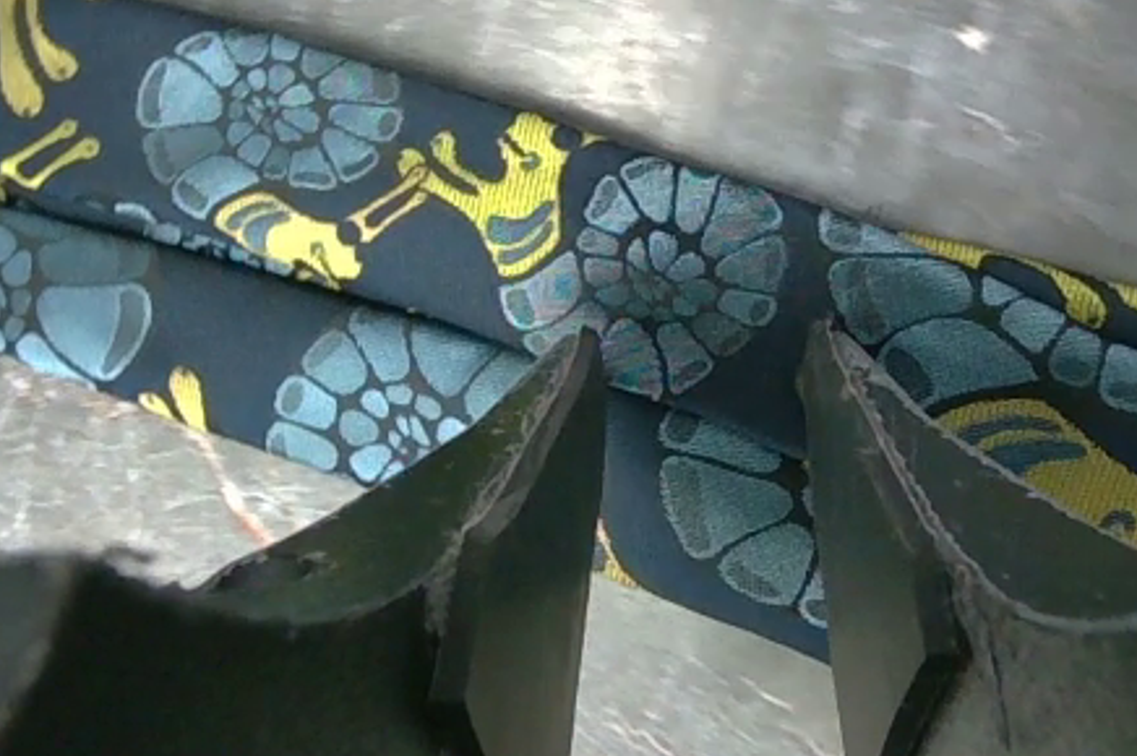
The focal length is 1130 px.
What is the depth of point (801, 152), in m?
0.15
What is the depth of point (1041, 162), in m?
0.15
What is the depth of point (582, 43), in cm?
16.1
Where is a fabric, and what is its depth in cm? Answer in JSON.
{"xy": [256, 233], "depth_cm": 17.1}
